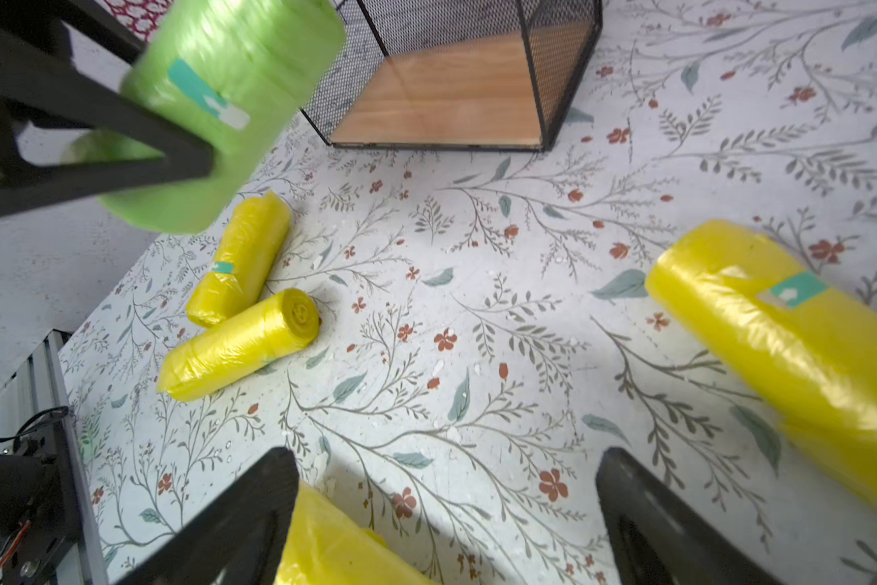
Which way should the gripper drift, left or right, to bump into the green roll @ <238, 57>?
=> left
For a loop over y counting up from 0 in top-left-origin pixel coordinates, which is reached first, the green roll @ <238, 57> or the yellow trash-bag roll @ <228, 290>?
=> the green roll
If a function returns true when its first argument is nearer the camera, does `check(the green roll @ <238, 57>, the yellow trash-bag roll @ <228, 290>)` return true?
=> yes
In the camera image, does the yellow trash-bag roll @ <228, 290> fail to be on the gripper's left?
=> no
In a depth map coloured red for near and blue for far, would the green roll @ <238, 57> be redder than the yellow trash-bag roll @ <228, 290>?
=> yes
